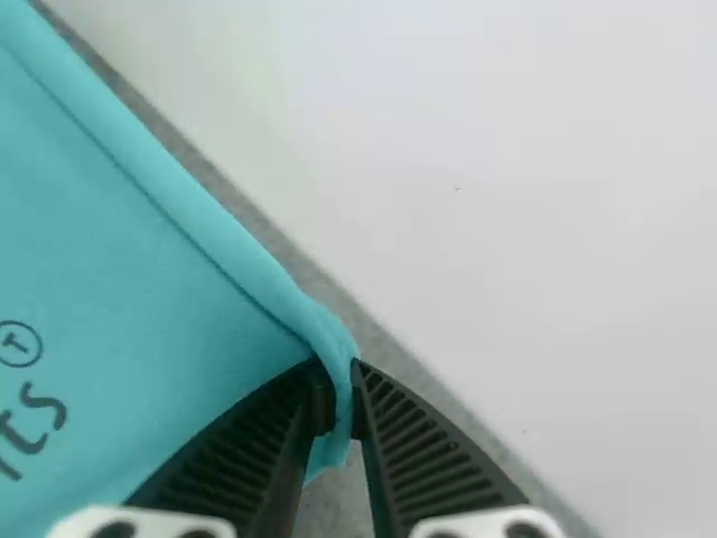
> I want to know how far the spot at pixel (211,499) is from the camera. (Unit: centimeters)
It's about 8.0 centimeters away.
